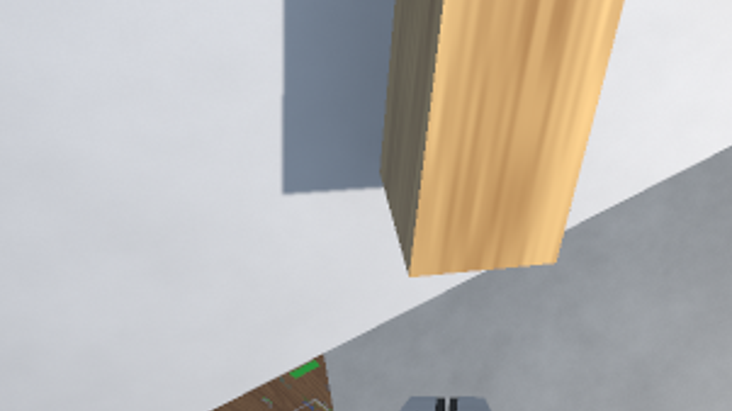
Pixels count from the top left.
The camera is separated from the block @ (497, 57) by 229 millimeters.
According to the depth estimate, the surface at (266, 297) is 344 millimeters from the camera.
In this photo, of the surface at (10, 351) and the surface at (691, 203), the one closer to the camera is the surface at (10, 351).
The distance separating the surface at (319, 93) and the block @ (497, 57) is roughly 75 millimeters.
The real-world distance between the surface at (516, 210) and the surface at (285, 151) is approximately 79 millimeters.
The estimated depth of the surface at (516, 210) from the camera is 267 millimeters.
